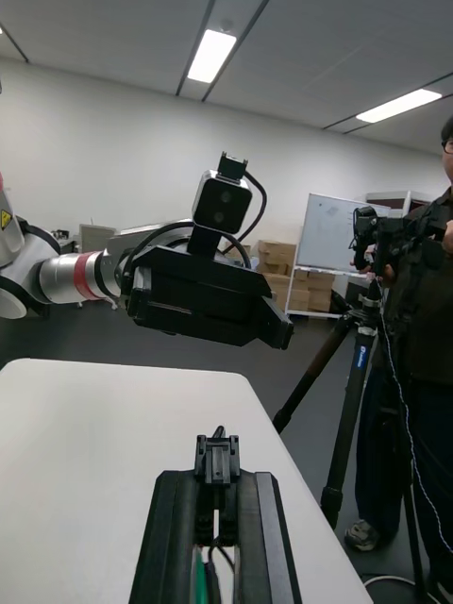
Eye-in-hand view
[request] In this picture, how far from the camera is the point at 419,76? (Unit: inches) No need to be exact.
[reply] Roughly 138 in.
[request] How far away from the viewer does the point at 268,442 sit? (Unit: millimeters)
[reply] 875 mm.
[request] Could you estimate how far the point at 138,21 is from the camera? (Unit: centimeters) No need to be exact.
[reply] It's roughly 335 cm from the lens.
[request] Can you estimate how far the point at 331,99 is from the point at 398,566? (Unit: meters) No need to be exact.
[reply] ~4.52 m
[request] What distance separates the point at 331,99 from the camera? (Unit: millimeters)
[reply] The depth is 4322 mm.
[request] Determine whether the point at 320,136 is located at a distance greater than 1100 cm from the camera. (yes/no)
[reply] No
